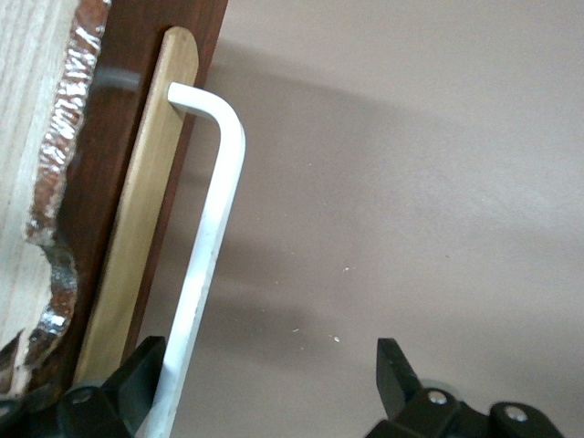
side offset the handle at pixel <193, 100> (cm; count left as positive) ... 2.7
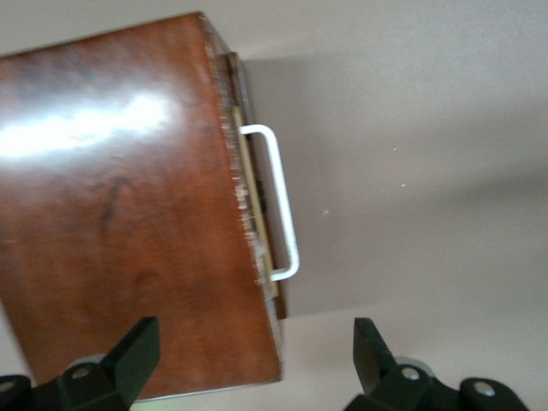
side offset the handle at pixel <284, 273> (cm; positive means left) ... -1.9
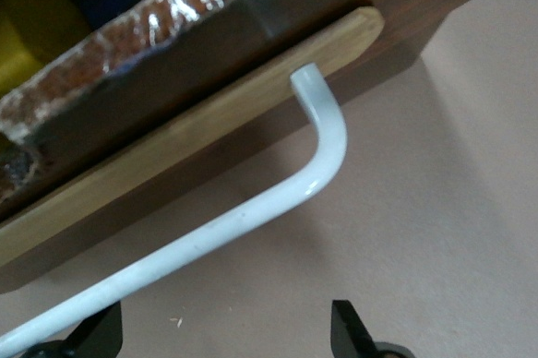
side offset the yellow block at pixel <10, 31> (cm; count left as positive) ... 7.0
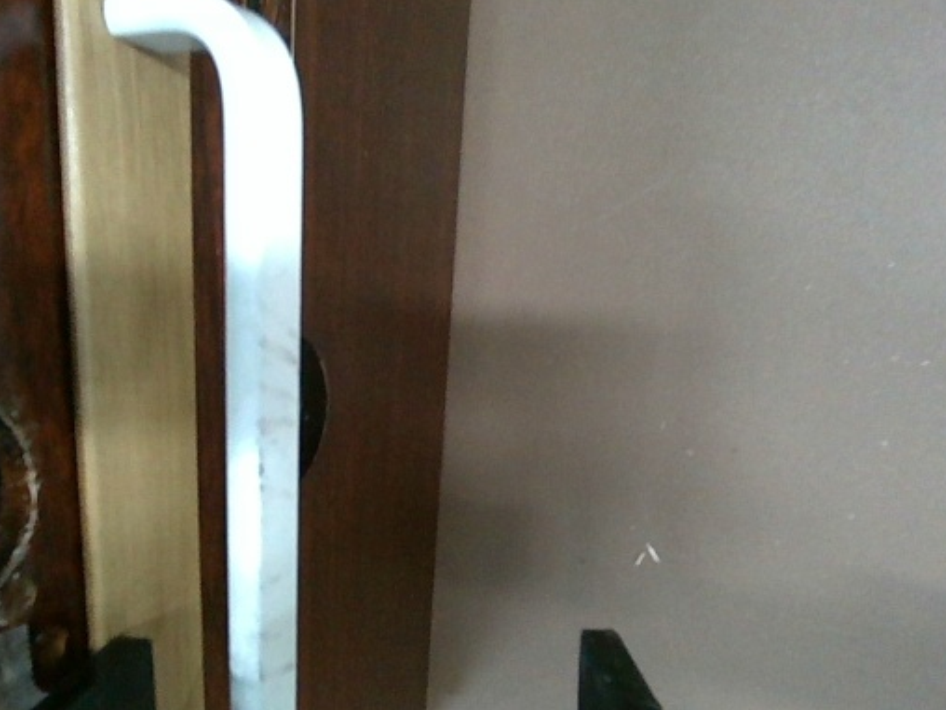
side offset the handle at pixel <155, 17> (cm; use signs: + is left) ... 3.1
